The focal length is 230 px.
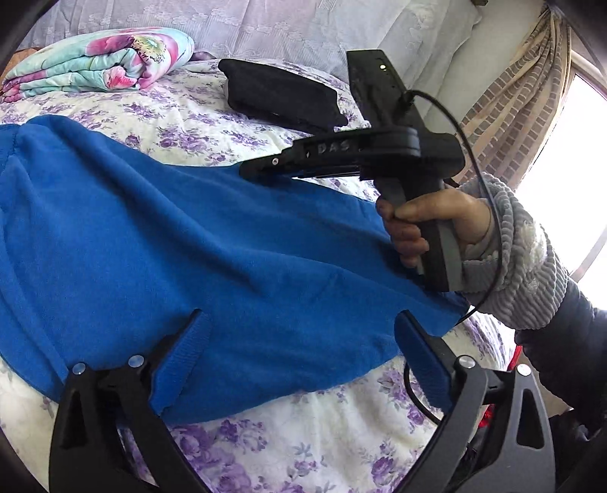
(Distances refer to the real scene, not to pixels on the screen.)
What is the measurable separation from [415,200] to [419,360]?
121 mm

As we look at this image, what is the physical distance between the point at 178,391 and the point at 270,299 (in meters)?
0.070

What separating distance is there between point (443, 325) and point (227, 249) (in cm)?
19.0

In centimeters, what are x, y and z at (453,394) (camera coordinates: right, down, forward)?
(5.1, 4.9, 5.5)

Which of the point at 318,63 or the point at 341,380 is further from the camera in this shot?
the point at 318,63

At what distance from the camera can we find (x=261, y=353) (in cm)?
10.6

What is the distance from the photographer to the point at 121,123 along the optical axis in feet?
0.558

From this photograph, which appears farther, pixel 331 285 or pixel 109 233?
pixel 331 285

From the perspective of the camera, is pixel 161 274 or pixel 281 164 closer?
pixel 161 274

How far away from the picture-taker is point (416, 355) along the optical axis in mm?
84

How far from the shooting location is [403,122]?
132mm

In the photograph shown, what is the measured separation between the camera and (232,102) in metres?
0.313

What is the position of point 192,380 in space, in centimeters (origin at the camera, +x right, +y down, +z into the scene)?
(-4.7, 5.7, 8.2)

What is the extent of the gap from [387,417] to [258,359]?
0.288 feet

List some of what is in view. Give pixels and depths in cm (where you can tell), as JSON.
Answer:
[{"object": "spread blue fleece pants", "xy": [189, 235], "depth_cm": 11.5}, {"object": "rolled flowered quilt", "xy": [99, 64]}]

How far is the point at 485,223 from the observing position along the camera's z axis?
5.85 inches

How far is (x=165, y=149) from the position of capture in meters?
0.193

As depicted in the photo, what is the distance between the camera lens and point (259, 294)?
124mm
